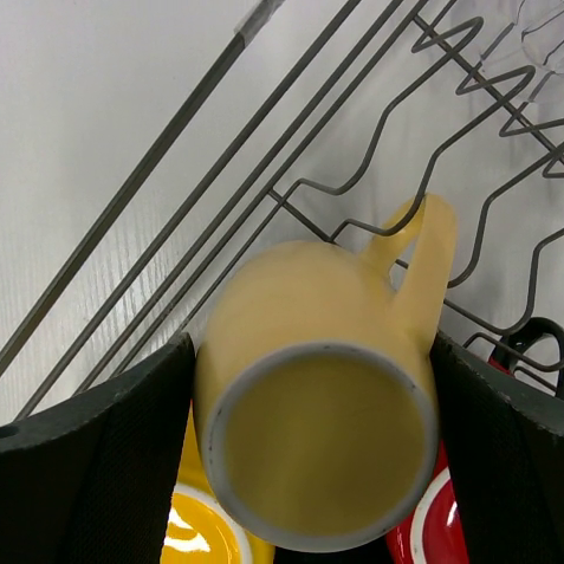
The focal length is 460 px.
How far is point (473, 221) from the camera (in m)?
0.255
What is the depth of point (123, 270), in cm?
24.7
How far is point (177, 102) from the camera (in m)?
0.238
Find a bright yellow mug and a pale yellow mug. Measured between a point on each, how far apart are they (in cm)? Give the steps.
Bright yellow mug: at (208, 535), depth ≈ 15.3 cm
Pale yellow mug: at (321, 400), depth ≈ 10.9 cm
Difference across the image ≈ 6.8 cm
Depth difference = 15.3 - 10.9 = 4.4 cm
Straight-line distance = sqrt(difference across the image^2 + depth difference^2) = sqrt(6.8^2 + 4.4^2) = 8.1 cm
